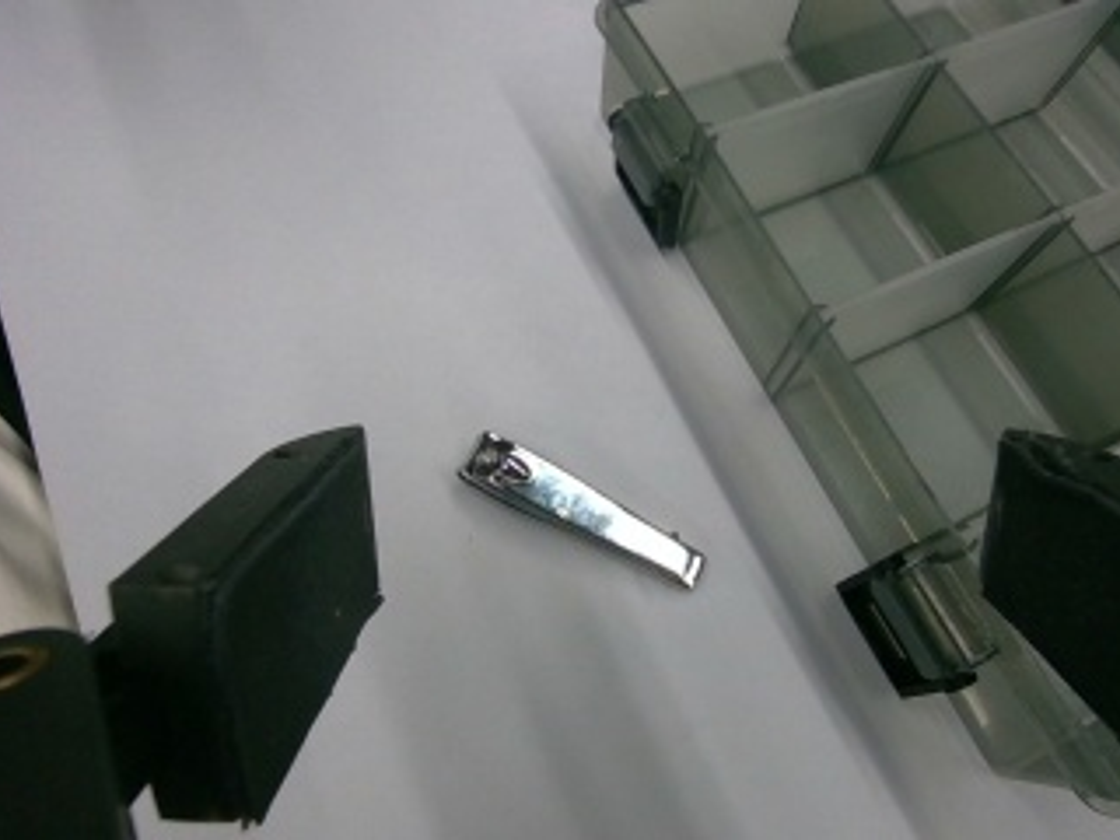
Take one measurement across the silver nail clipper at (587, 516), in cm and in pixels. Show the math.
Actual size: about 5.6 cm
Edge pixels: (475, 453), (698, 578)
Size in the image = sqrt((698 - 475)^2 + (578 - 453)^2) = 256 px
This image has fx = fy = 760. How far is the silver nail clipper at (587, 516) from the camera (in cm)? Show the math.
Depth = focal length * actual size / size in the image = 760 * 5.6 / 256 = 16.6 cm
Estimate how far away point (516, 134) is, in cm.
21.1
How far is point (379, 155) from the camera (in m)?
0.205
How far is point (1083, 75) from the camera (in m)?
0.218
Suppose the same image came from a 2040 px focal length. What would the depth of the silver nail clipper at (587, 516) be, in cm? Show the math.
Depth = focal length * actual size / size in the image = 2040 * 5.6 / 256 = 44.6 cm
